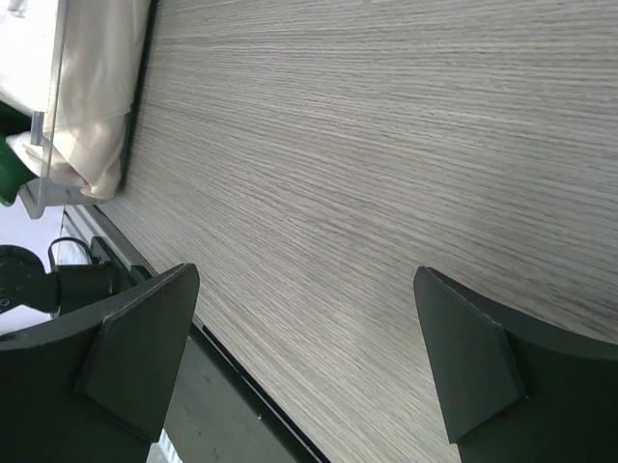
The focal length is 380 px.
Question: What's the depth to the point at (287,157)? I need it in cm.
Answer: 24.9 centimetres

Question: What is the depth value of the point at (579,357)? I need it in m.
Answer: 0.060 metres

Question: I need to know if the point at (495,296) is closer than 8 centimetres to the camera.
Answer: no

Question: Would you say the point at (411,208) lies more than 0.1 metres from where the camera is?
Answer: yes

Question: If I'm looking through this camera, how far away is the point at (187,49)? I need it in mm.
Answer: 359 millimetres

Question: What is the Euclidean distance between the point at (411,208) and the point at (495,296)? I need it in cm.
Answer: 5.4 centimetres

